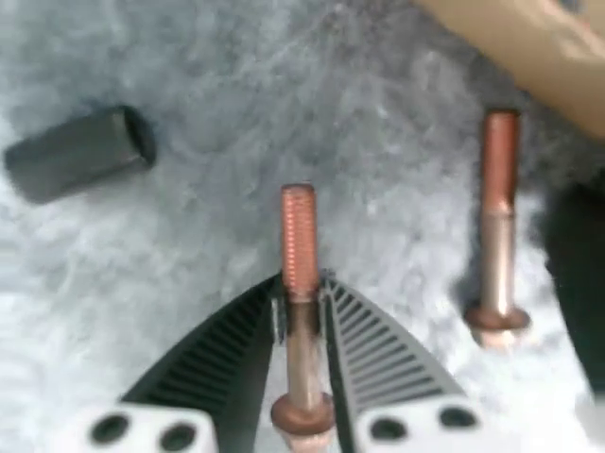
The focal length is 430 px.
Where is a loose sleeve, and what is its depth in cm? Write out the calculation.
Position in the image: (80, 154)
Edge pixels: (69, 120), (91, 186)
Size in the image = √((91 − 69)² + (186 − 120)²) = 70 px
Real size ≈ 1.7 cm
Depth = focal length × real size / size in the image = 430 × 1.7 / 70 = 10.4 cm
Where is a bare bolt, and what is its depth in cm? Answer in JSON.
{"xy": [300, 222], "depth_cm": 11.6}
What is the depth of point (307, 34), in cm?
10.7
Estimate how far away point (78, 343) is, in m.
0.137
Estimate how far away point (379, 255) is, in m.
0.133
